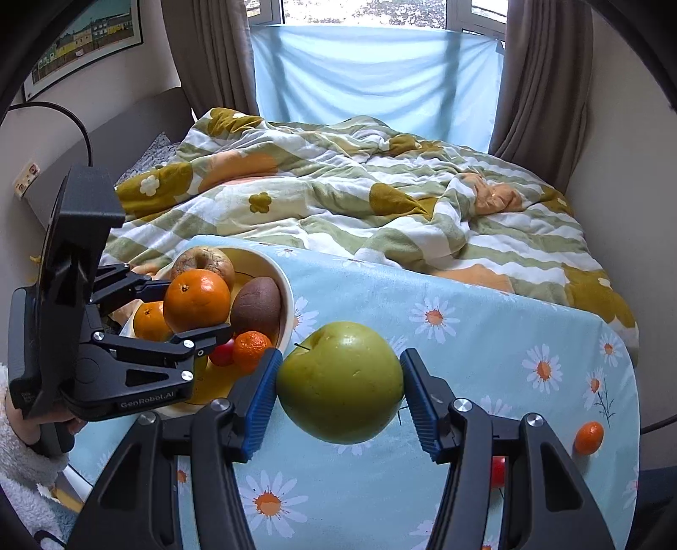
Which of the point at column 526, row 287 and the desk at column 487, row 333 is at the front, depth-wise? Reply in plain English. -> That would be the desk at column 487, row 333.
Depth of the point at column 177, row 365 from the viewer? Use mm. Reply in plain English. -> The point at column 177, row 365 sits about 130 mm away.
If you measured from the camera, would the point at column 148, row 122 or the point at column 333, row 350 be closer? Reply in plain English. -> It looks like the point at column 333, row 350 is nearer.
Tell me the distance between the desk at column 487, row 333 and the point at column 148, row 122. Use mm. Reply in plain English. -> roughly 1589 mm
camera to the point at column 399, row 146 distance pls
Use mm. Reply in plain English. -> About 891 mm from the camera.
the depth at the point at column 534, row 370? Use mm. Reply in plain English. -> Estimated at 212 mm.
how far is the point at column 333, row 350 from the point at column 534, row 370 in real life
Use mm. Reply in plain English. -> Roughly 251 mm.
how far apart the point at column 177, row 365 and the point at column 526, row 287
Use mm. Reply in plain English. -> About 591 mm.
